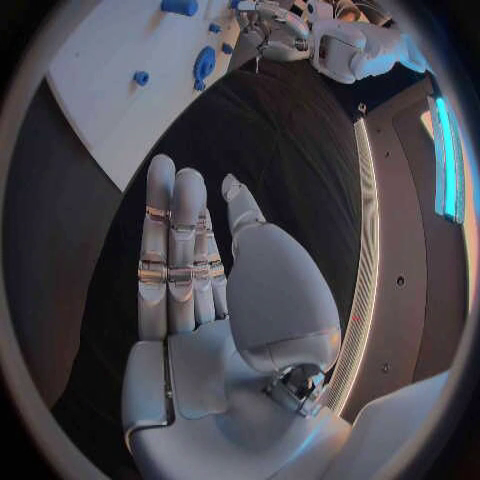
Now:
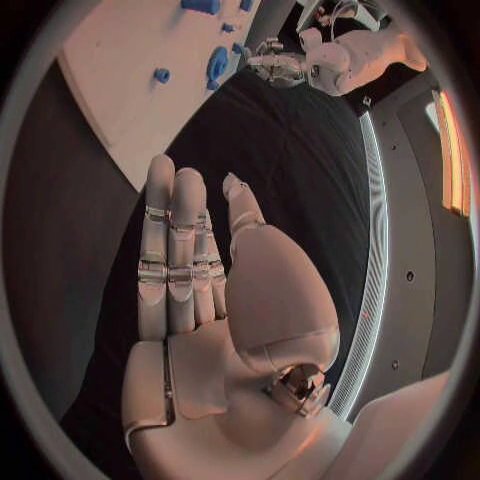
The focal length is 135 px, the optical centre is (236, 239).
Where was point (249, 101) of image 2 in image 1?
[243, 103]
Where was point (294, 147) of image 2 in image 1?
[286, 150]
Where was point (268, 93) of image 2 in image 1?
[262, 96]
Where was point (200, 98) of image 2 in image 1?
[186, 99]
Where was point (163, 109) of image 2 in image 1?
[146, 110]
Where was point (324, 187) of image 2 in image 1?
[316, 191]
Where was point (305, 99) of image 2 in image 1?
[300, 103]
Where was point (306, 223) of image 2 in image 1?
[296, 227]
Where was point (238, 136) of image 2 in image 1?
[229, 138]
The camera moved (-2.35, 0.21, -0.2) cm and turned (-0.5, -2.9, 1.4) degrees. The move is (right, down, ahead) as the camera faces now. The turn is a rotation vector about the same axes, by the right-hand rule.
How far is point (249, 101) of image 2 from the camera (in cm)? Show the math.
In image 1: (243, 103)
Lens distortion: small
With the camera's turn undone = (243, 103) rotated by (0.5, 2.9, -1.4) degrees = (247, 100)
Shift in x = 247 − 249 = -2 px, too small to triangulate
Depth ≈ 67.4 cm
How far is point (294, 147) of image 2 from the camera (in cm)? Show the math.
In image 1: (286, 150)
Lens distortion: too large to triangulate
Depth ≈ 75.0 cm
